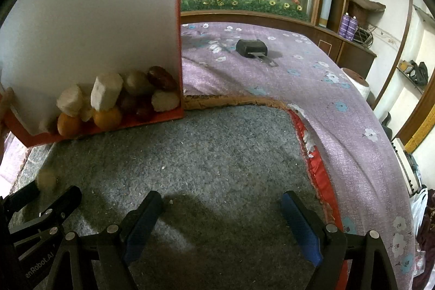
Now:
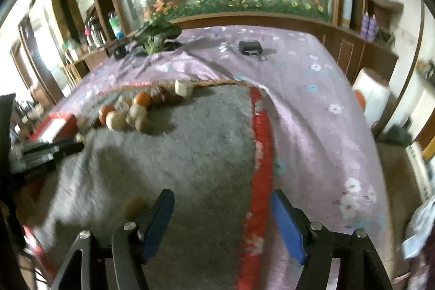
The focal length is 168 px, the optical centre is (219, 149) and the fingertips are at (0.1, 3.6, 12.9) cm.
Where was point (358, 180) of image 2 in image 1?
[404, 218]
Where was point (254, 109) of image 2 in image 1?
[305, 147]
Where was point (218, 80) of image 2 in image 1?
[234, 97]
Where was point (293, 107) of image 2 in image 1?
[335, 136]
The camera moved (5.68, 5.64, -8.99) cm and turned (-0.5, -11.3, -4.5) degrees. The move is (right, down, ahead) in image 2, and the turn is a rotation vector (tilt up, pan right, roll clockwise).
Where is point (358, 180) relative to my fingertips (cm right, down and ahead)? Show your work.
Same point in image 1: (404, 218)
Lens distortion: too large to triangulate
Depth ≈ 13.4 cm
Right of the camera ≈ 15.1 cm
Down from the camera ≈ 3.4 cm
From the fingertips = (right, down, depth) - fingertips = (15.1, 3.4, 13.4) - (0.1, 3.6, 12.9) = (15.0, -0.2, 0.5) cm
Is that point where the fingertips would close? no
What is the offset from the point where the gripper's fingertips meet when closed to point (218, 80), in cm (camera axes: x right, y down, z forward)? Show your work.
Same point in image 1: (234, 97)
Lens distortion: small
With the camera's turn undone = (234, 97) rotated by (0.5, 11.3, 4.5) degrees = (273, 96)
Shift in x = 273 - 218 = 55 px
Pixels from centre = 273 - 219 = 54 px
Depth = (focal length * move right - pixels from centre * move ahead) / shift = (168 * 5.68 - 54 * (-8.99)) / 55 = (954.24 - (-485.46)) / 55 = 1439.7 / 55 = 26.2 cm
Right of the camera ≈ -0.2 cm
Down from the camera ≈ -11.4 cm
From the fingertips = (right, down, depth) - fingertips = (-0.2, -11.4, 26.2) - (0.1, 3.6, 12.9) = (-0.3, -15.0, 13.3) cm
Is that point where the fingertips would close? no
